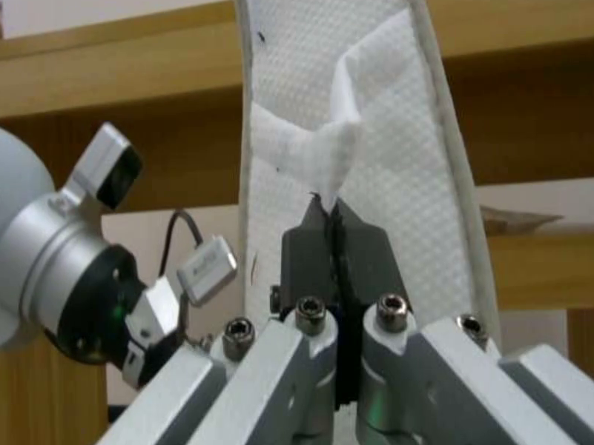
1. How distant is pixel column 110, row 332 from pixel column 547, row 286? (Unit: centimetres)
Approx. 60.1 cm.
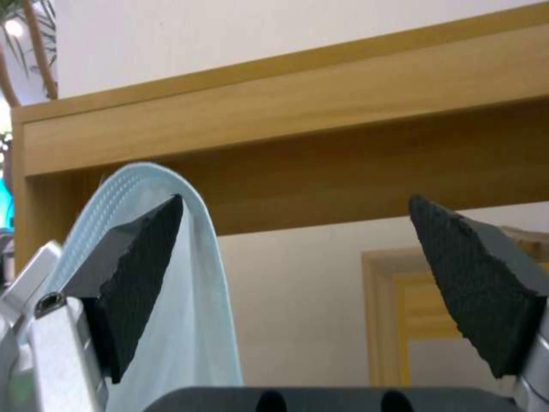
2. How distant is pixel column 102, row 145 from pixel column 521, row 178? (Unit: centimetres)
Approx. 91.7 cm.
